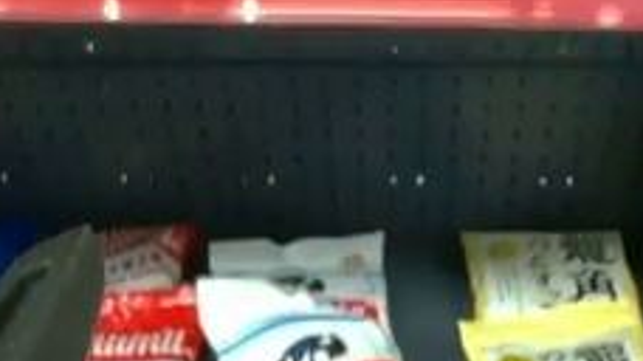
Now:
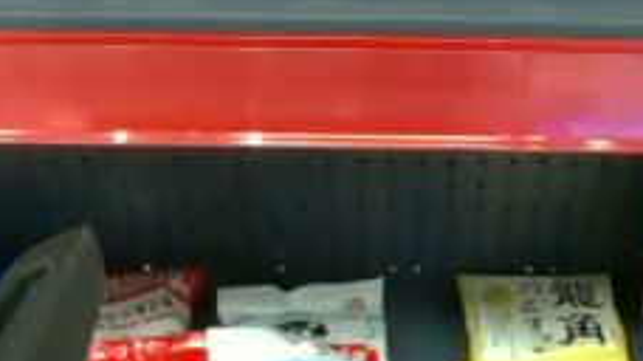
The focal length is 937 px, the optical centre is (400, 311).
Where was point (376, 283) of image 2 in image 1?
[376, 238]
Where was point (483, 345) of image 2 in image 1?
[488, 301]
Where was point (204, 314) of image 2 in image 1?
[195, 269]
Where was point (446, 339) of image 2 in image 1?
[450, 295]
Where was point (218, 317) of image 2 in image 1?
[209, 270]
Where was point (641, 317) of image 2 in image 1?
out of view
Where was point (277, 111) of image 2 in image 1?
out of view
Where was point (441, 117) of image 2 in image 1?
out of view
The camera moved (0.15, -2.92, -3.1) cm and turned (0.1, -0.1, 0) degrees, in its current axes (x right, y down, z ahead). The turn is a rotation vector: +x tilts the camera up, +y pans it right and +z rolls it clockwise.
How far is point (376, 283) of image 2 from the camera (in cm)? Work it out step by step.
Match in image 1: (376, 238)
Lens distortion: small
Without the rotation = (376, 238) rotated by (-0.1, 0.1, 0) degrees = (378, 240)
Shift in y = 240 − 283 = -43 px
Pixels from centre = 240 − 311 = -71 px
Depth = (focal length × move down − pixels from centre × move ahead) / shift = (937 × (-2.92) − (-71) × (-3.1)) / (-43) = (-2736.04 − 220.1) / (-43) = -2956.14 / (-43) = 68.7 cm
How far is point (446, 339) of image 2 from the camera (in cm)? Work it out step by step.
Match in image 1: (450, 295)
Lens distortion: small
Without the rotation = (450, 295) rotated by (-0.1, 0.1, 0) degrees = (452, 297)
Shift in y = 297 − 339 = -42 px
Pixels from centre = 297 − 311 = -14 px
Depth = (focal length × move down − pixels from centre × move ahead) / shift = (937 × (-2.92) − (-14) × (-3.1)) / (-42) = (-2736.04 − 43.4) / (-42) = -2779.44 / (-42) = 66.2 cm
